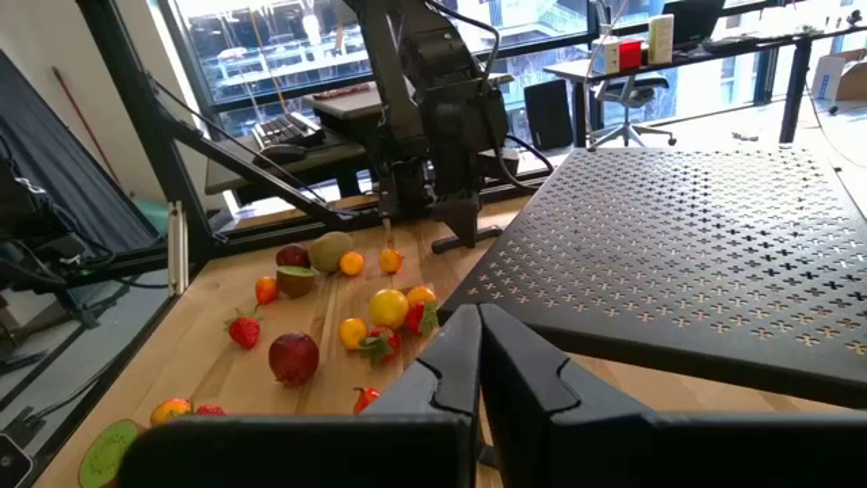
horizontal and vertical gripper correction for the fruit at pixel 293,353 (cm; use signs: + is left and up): (15.1, -18.0)
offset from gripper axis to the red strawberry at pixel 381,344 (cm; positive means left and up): (7.1, -18.0)
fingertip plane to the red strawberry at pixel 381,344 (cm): 26.5
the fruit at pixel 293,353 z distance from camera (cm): 40.6
